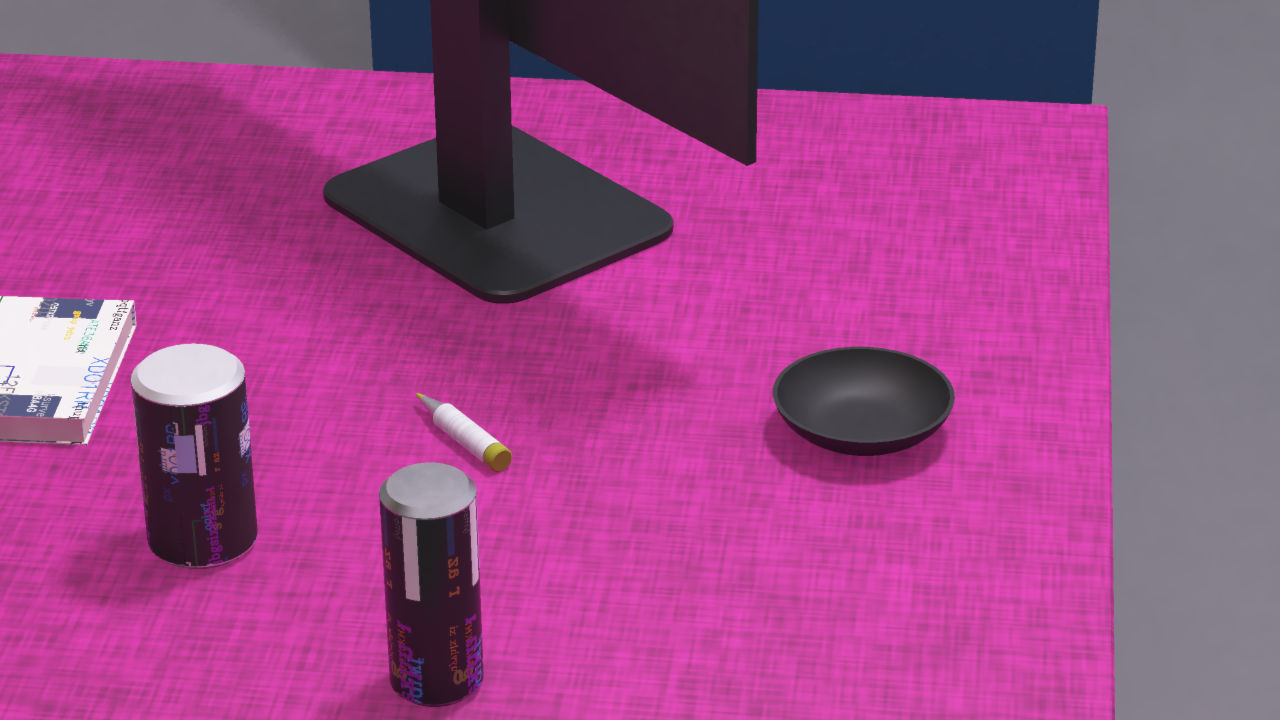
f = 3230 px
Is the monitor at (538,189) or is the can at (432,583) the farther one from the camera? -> monitor
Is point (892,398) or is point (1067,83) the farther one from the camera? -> point (1067,83)
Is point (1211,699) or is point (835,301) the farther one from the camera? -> point (1211,699)
